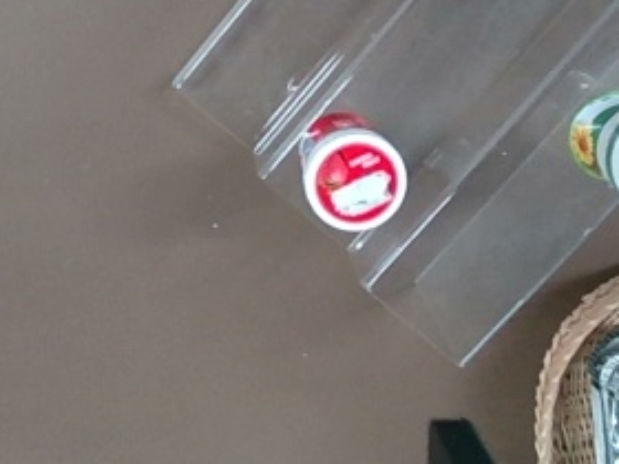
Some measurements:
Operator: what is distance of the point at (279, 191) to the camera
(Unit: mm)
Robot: ~613 mm
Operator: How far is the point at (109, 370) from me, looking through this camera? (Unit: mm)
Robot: ~648 mm
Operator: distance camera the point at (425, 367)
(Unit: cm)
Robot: ~66.4 cm
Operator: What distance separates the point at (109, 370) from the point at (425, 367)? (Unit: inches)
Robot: ~9.1 in
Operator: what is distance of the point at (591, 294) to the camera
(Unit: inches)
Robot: ~24.8 in
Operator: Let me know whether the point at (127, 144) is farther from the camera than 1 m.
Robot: no
